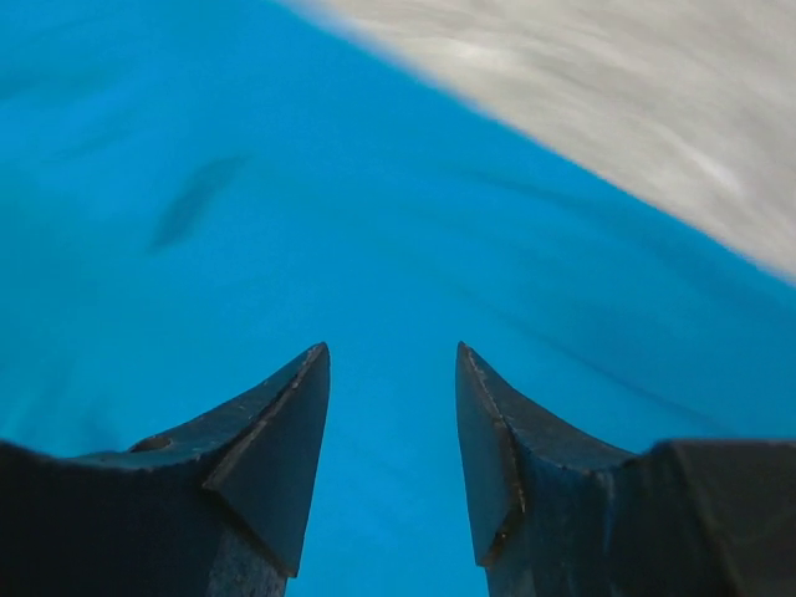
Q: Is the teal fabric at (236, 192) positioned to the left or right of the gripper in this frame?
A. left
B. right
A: A
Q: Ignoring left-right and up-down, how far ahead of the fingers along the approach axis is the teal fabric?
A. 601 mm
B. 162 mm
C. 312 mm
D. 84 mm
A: B
